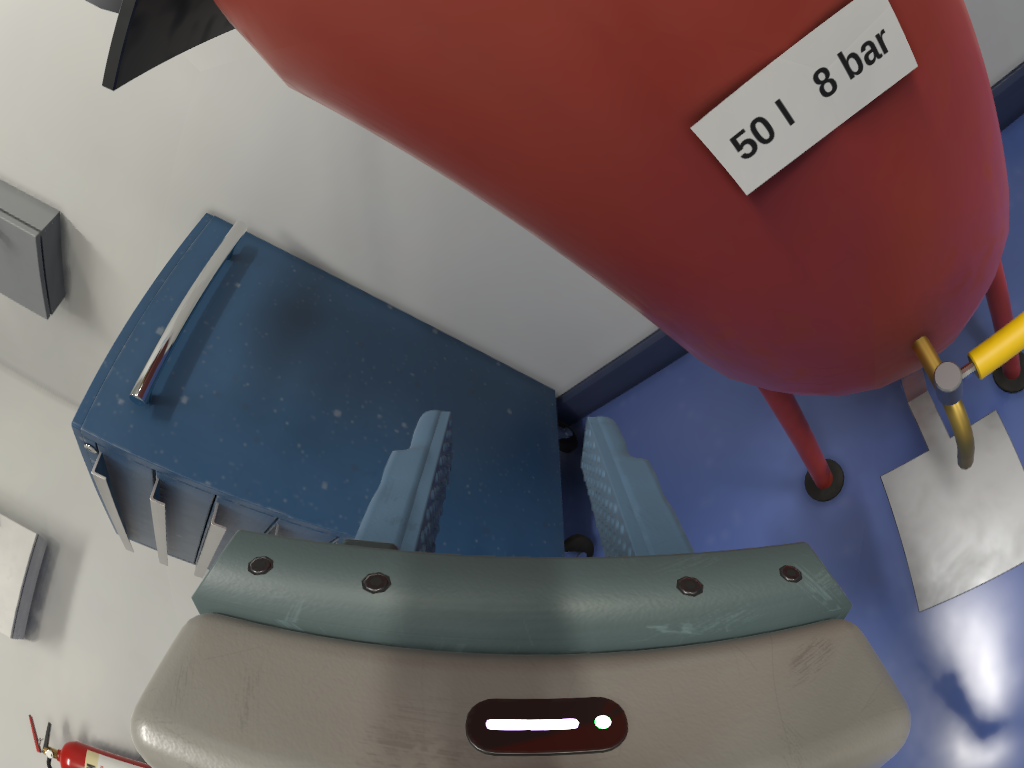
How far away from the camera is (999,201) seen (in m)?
0.161

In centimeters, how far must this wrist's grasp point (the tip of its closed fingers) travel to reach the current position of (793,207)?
15.5

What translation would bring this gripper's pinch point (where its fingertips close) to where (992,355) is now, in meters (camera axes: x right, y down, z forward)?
(0.268, -0.035, -0.004)

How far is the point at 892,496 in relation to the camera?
1.208ft

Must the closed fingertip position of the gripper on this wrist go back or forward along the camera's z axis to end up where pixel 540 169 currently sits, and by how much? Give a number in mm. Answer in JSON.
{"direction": "forward", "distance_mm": 31}

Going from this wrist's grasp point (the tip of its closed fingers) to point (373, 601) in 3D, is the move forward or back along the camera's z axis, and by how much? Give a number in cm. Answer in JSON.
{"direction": "back", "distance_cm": 10.1}

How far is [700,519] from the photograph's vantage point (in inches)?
30.65

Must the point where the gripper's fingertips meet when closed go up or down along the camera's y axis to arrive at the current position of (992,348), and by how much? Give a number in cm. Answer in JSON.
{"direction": "up", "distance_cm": 3.9}

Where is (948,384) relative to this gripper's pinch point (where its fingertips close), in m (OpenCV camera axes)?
(0.244, -0.019, 0.015)

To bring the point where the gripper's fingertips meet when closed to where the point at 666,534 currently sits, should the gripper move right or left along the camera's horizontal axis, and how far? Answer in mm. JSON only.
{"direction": "right", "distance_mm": 33}

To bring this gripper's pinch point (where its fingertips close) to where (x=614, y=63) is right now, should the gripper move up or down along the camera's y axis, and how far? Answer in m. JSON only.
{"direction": "up", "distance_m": 0.130}

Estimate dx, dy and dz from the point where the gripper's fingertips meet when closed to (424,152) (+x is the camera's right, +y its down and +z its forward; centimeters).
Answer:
(-4.9, -14.3, 6.0)

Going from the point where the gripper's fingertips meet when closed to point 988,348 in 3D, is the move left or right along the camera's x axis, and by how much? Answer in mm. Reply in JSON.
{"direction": "right", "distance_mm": 267}

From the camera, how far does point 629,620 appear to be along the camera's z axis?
61 millimetres

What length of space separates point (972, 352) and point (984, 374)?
0.015m

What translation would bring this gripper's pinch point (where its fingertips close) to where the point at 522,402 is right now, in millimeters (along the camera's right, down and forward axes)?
(20, 20, 826)

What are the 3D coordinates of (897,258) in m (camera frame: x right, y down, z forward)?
(0.201, -0.065, 0.175)

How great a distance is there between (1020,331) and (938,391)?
6.7 centimetres

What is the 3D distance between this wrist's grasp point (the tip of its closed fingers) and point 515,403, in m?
0.810

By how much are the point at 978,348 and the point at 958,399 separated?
0.109ft
